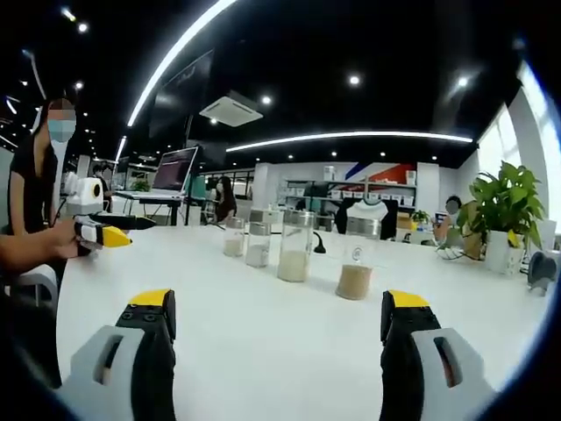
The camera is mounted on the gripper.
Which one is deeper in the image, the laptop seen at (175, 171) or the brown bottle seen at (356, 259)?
the laptop

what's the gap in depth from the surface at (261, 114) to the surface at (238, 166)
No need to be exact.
3.0 m

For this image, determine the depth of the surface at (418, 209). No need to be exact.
3.7 m

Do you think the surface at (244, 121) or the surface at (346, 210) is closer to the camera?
the surface at (346, 210)

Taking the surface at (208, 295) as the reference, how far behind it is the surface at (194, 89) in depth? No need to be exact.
0.4 m

